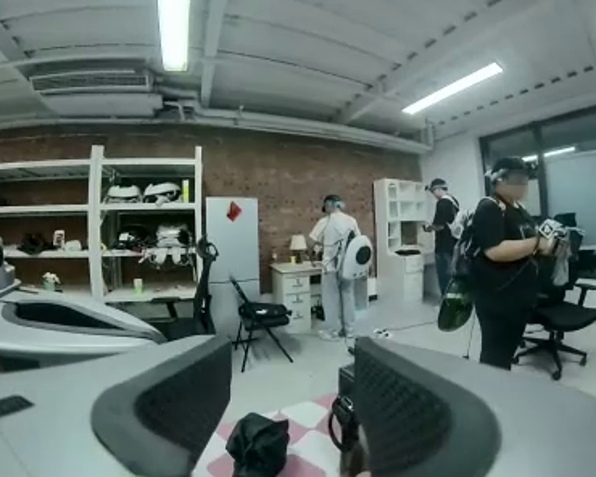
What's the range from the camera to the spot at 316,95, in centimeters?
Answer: About 292.0 centimeters.
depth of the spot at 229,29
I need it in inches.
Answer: About 66.0 inches.
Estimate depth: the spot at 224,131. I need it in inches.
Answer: About 116.8 inches.
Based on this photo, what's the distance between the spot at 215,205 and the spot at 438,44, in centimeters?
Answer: About 267.6 centimeters.
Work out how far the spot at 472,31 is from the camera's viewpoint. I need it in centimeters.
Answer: About 136.6 centimeters.
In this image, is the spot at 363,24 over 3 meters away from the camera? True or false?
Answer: False.
